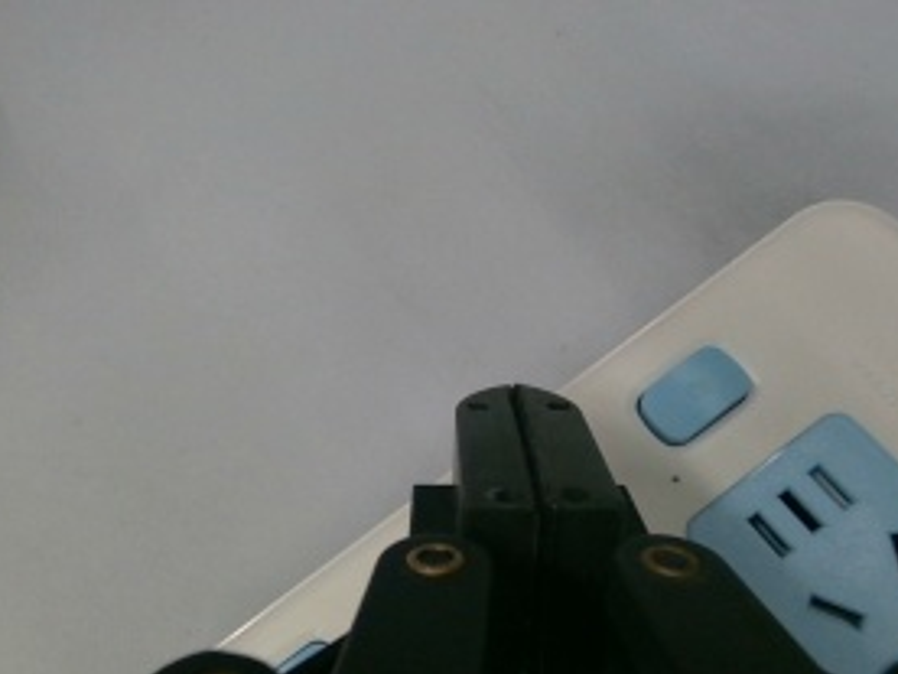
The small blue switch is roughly 0.01 m across.
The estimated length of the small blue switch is 0.02 m.
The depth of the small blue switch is 0.12 m.
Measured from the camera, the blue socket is 0.11 m away.
